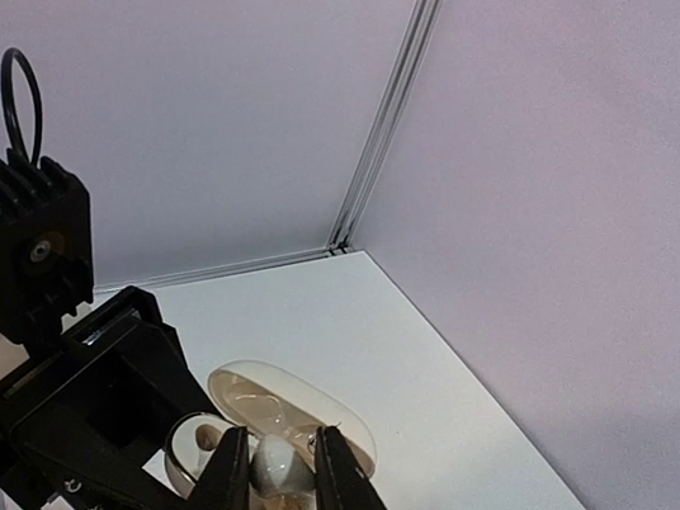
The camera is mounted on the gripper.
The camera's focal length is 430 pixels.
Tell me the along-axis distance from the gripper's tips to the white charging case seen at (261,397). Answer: Still 2.3 centimeters.
